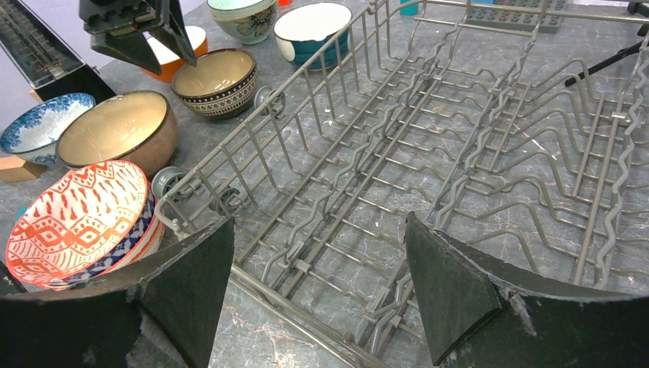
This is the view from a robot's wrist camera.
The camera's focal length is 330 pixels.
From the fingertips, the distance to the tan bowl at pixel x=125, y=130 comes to 0.382 m.
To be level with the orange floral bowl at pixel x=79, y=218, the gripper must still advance 0.089 m.
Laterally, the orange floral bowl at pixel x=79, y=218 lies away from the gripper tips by 0.228 m to the left.
